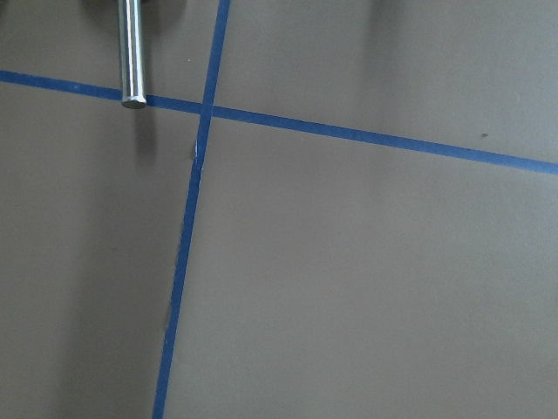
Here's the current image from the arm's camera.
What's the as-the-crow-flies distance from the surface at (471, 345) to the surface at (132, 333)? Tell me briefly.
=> Close to 31.6 centimetres.
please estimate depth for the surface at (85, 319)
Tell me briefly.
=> 36.5 centimetres, roughly.
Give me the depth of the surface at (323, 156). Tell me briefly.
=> Maybe 37.2 centimetres.
